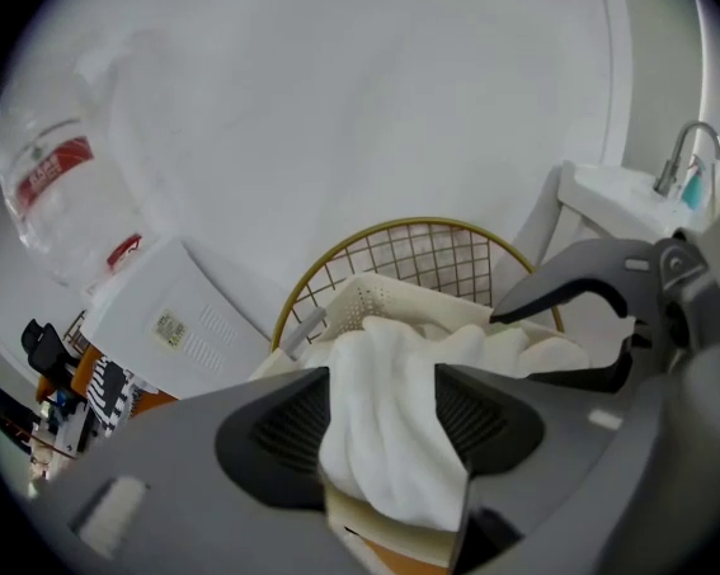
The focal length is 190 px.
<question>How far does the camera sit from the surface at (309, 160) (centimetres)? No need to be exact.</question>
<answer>26 cm.</answer>
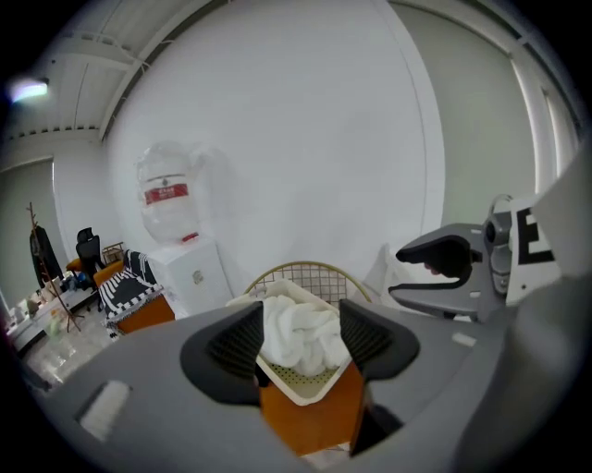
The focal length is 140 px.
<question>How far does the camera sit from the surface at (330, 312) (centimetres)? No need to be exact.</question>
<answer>36 cm.</answer>
